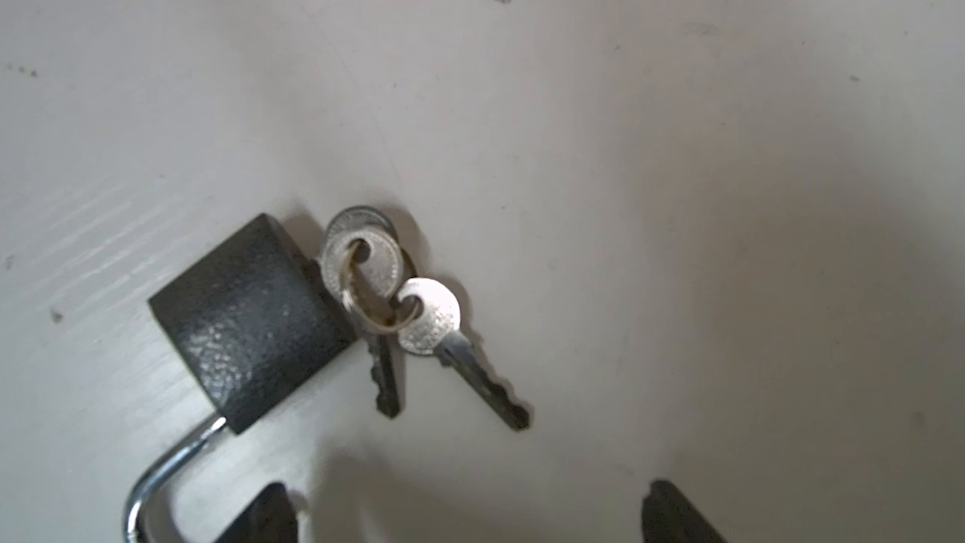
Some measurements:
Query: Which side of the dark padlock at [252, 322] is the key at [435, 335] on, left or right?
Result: right
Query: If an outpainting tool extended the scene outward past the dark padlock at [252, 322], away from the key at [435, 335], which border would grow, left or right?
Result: left
